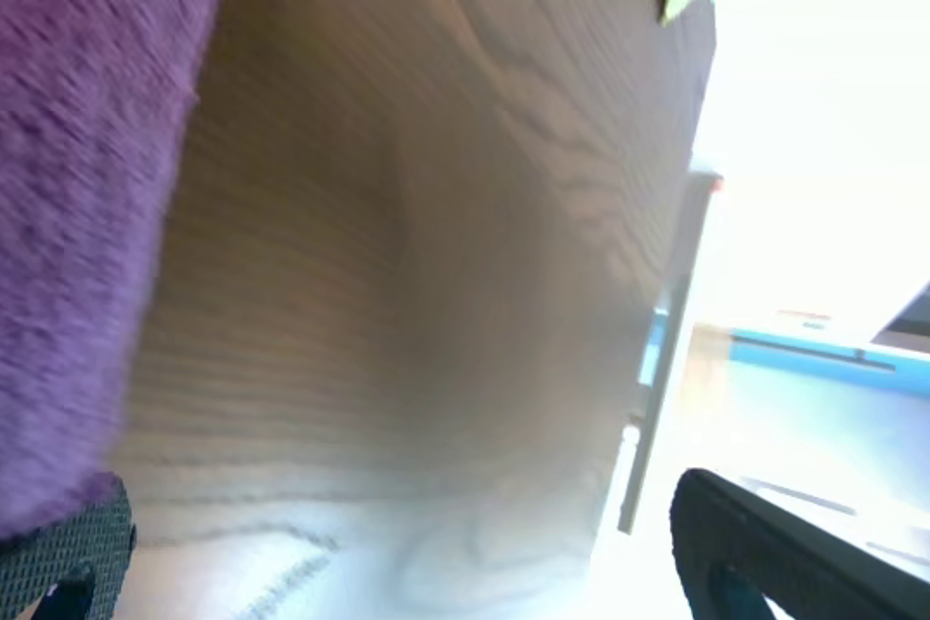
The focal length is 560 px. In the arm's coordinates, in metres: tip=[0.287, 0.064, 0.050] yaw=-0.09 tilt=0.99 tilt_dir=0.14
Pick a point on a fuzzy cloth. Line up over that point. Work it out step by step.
Fuzzy cloth: pixel (18, 97)
Going straight down, the gripper lands at: (168, 424)
Gap right in the image ≈ -0.025 m
Gap up in the image ≈ 0.068 m
Image right, in the arm's axes = (cos(yaw), sin(yaw)) = (cos(-0.09), sin(-0.09)) = (0.996, -0.090)
Image up, in the arm's axes = (-sin(yaw), cos(yaw)) = (0.090, 0.996)
Move = gap right × image right + gap up × image up = -0.025 × (0.996, -0.090) + 0.068 × (0.090, 0.996) = (-0.019, 0.070) m
New position = tip + move = (0.287, 0.064) + (-0.019, 0.070) = (0.268, 0.134) m
Distance to move = √((-0.019)² + 0.070²) = 0.073 m
Already lined up (within 0.02 m)? 0.073 ≥ 0.02, so no
